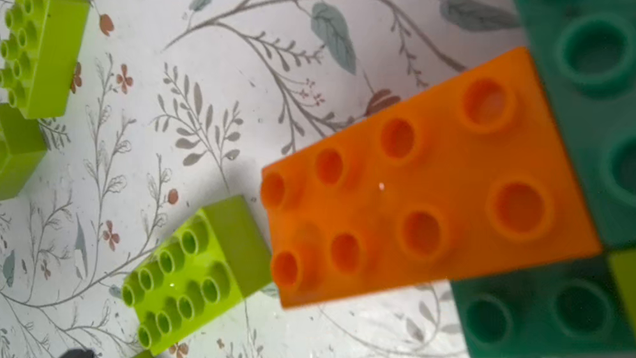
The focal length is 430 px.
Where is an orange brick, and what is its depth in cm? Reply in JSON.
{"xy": [440, 192], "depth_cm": 7.3}
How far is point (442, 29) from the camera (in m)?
0.110
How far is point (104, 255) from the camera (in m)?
0.223
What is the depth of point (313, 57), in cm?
13.4
